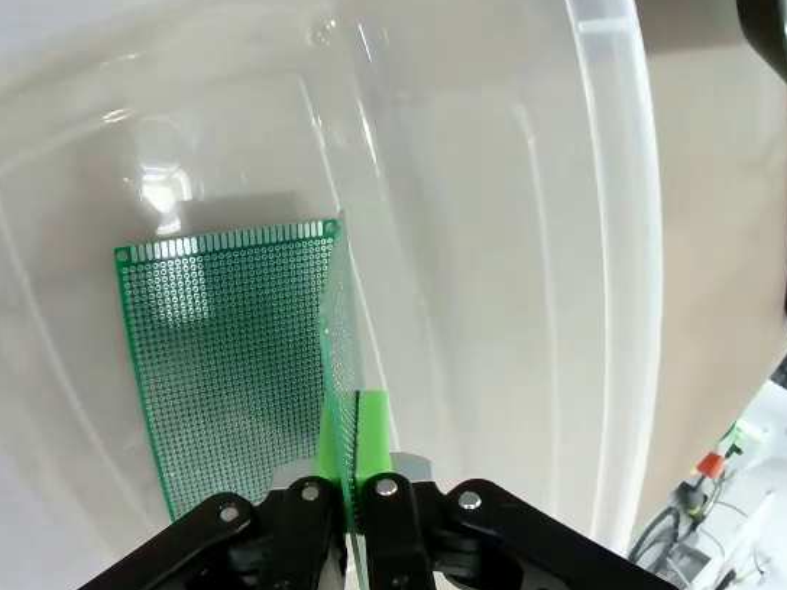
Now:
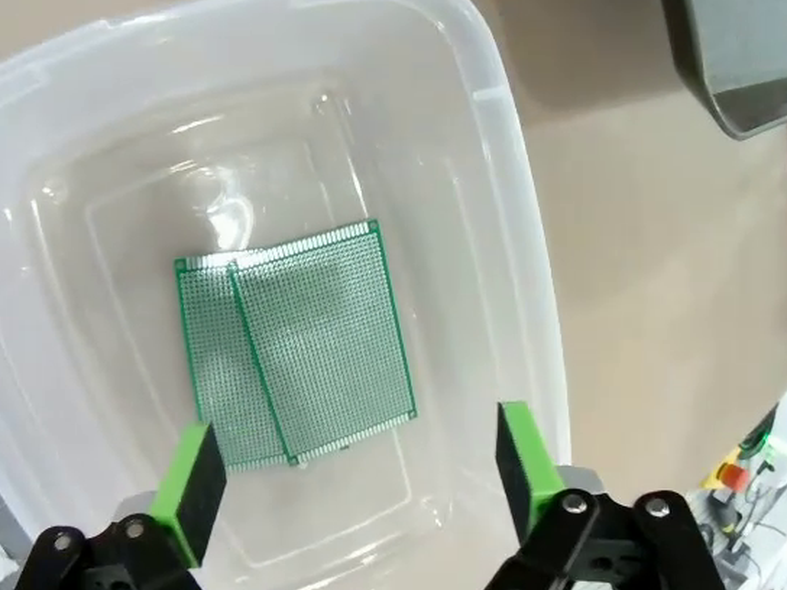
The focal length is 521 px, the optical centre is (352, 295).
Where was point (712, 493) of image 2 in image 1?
[685, 479]
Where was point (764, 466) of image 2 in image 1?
[732, 449]
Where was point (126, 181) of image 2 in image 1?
[45, 133]
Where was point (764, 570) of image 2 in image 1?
[726, 549]
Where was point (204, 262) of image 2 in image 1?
[157, 251]
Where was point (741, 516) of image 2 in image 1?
[706, 498]
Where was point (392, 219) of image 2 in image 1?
[408, 191]
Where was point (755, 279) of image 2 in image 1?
[756, 267]
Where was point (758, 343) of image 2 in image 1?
[752, 332]
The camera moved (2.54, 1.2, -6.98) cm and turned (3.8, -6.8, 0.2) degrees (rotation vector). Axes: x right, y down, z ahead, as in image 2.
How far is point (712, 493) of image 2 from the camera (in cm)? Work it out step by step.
Same point in image 1: (685, 479)
Lens distortion: too large to triangulate
Estimated depth ≈ 73.9 cm
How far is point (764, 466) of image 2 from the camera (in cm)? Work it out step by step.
Same point in image 1: (732, 449)
Lens distortion: too large to triangulate
Estimated depth ≈ 72.7 cm
